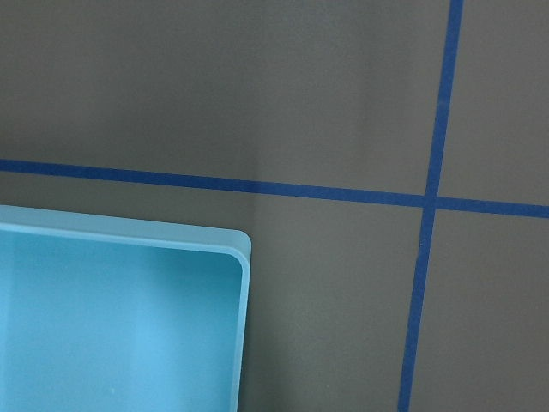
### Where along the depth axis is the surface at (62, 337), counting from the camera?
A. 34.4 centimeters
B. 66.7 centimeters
A. 34.4 centimeters

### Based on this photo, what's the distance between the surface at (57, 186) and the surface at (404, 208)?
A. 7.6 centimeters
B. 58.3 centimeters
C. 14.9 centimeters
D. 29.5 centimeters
D. 29.5 centimeters

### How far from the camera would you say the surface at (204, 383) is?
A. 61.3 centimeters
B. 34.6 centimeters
B. 34.6 centimeters

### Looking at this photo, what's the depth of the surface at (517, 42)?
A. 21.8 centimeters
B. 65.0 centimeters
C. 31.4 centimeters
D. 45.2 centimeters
C. 31.4 centimeters

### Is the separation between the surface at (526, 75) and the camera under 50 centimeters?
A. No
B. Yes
B. Yes

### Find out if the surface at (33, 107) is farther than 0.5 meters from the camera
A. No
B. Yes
A. No

